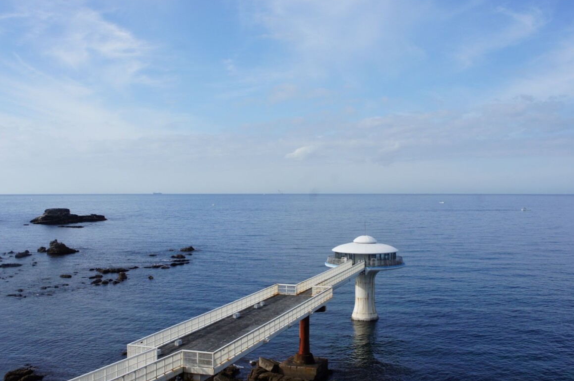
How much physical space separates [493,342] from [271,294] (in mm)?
21103

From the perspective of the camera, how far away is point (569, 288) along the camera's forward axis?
62626 millimetres

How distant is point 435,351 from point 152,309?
33201 mm

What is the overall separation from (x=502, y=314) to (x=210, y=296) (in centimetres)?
3560

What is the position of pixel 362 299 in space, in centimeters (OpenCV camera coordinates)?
(824, 1192, 5220)

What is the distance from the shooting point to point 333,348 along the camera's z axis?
147 feet

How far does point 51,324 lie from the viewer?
52.8m

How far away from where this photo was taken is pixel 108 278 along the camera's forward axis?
78.0 metres

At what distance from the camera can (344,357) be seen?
4251 cm

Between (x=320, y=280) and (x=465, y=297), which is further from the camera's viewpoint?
(x=465, y=297)

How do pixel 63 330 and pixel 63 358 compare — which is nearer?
pixel 63 358

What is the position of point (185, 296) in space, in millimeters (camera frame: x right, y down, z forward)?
(-13540, 14222, 64004)

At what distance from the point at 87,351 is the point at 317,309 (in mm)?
22113

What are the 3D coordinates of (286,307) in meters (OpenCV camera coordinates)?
(-0.03, 9.21, 37.50)

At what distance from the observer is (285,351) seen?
44.4 metres

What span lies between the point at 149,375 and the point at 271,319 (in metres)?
12.2

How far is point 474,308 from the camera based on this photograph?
54579 millimetres

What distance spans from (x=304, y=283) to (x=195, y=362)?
65.2 feet

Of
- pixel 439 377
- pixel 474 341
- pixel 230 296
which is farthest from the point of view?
pixel 230 296

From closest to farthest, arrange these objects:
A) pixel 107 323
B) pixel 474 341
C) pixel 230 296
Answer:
pixel 474 341 → pixel 107 323 → pixel 230 296

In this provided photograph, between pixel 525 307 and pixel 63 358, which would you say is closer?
pixel 63 358

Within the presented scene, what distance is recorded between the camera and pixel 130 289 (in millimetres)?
69183

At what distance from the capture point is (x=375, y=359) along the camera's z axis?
4188 cm
